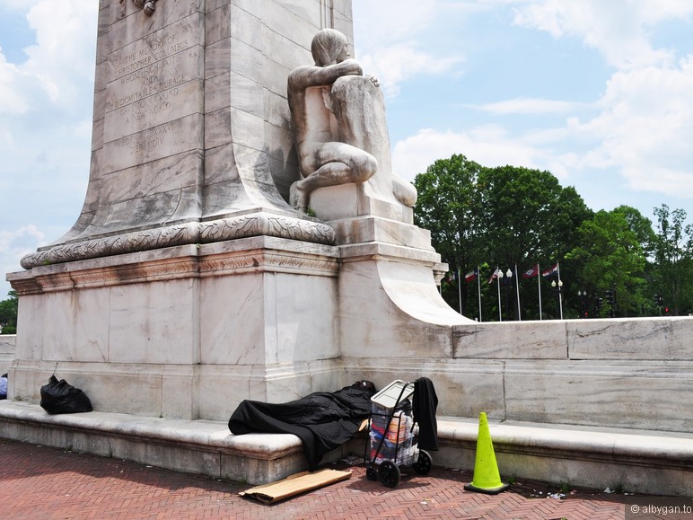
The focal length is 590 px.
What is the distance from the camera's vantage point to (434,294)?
347 inches

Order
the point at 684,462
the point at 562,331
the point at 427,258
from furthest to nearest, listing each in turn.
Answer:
the point at 427,258 > the point at 562,331 > the point at 684,462

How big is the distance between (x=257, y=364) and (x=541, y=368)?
10.6 ft

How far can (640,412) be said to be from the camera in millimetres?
5786

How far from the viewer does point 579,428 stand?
235 inches

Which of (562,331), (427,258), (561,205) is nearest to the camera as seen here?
(562,331)

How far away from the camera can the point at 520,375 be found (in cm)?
652

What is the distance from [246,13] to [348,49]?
6.23 feet

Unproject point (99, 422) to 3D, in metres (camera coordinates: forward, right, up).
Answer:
(7.41, -3.10, -2.04)

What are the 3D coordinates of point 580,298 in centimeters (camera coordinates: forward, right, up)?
(4514, 1801, -297)

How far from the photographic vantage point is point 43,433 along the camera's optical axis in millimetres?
8205

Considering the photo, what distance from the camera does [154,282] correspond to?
7883mm

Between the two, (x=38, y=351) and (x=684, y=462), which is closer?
(x=684, y=462)

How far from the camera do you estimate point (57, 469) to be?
691cm

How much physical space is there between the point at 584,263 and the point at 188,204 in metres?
39.1

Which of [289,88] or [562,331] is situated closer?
[562,331]

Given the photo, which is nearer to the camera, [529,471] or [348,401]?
[529,471]

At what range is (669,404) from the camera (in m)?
5.65

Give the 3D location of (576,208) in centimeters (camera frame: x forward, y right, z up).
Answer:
(4175, 1640, 364)

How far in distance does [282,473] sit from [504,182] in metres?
36.6

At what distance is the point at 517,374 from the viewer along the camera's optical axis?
21.5 feet

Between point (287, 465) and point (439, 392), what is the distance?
2040 mm

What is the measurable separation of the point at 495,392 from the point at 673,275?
4972 cm
